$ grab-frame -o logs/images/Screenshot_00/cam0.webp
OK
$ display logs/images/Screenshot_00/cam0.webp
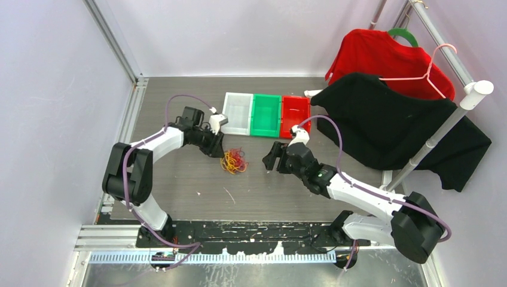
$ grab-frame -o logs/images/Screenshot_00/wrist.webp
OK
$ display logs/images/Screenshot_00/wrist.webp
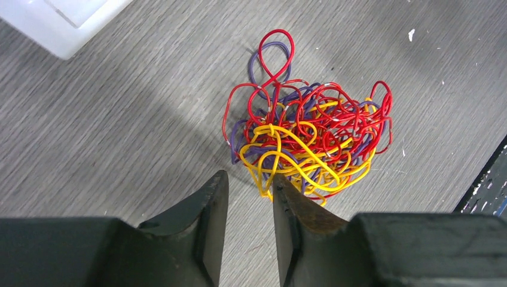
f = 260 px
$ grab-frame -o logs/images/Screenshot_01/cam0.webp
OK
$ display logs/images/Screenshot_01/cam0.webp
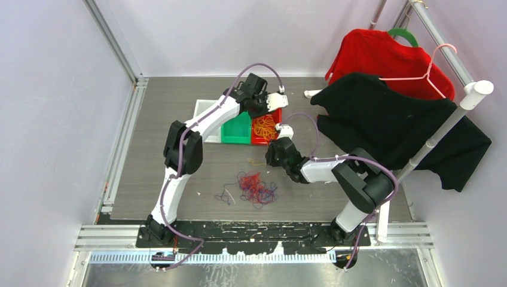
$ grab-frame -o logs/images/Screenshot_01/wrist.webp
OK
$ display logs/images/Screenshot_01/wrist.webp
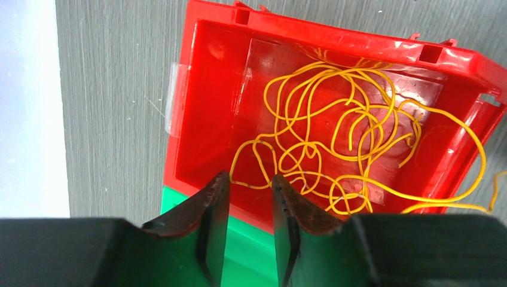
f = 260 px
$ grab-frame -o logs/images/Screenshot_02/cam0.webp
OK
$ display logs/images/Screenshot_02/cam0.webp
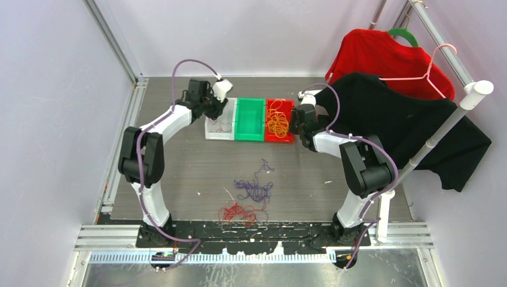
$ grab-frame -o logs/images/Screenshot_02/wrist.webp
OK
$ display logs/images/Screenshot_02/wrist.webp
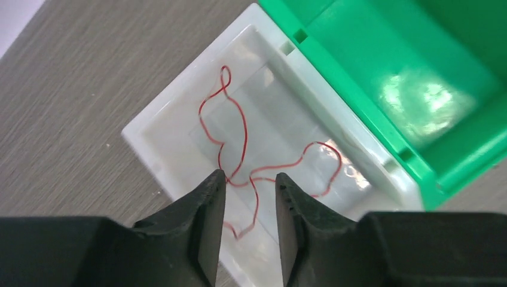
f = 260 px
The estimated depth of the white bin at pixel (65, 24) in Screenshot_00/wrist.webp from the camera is 109 mm.
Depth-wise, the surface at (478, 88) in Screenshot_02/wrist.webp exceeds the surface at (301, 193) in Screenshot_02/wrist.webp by 92 mm.
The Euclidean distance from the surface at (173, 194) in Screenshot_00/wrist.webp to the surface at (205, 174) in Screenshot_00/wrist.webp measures 25 mm.
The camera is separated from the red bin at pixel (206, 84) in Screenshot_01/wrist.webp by 170 mm.
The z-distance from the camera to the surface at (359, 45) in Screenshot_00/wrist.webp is 206 mm.
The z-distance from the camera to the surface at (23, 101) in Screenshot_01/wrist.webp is 295 mm.
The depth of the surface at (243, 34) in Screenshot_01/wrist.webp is 175 mm.
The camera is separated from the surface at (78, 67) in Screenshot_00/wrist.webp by 143 mm.
